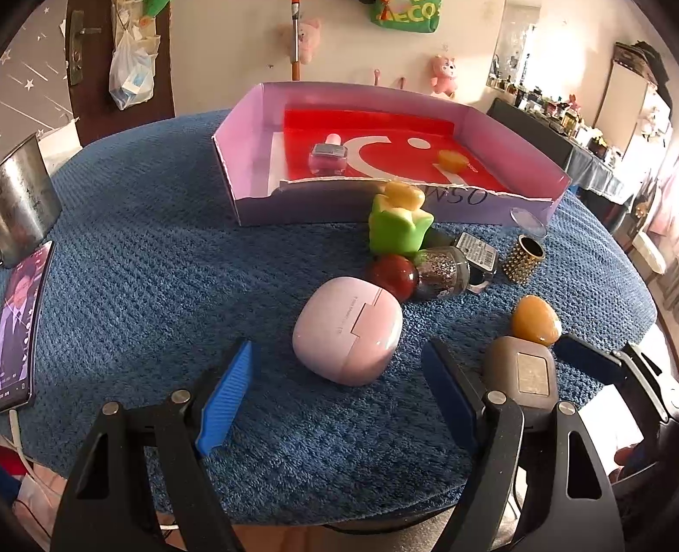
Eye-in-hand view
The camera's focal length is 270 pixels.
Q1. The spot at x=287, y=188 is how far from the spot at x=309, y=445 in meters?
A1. 0.137

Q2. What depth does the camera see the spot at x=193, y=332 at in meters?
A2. 0.124

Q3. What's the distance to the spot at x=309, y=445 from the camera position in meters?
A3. 0.097

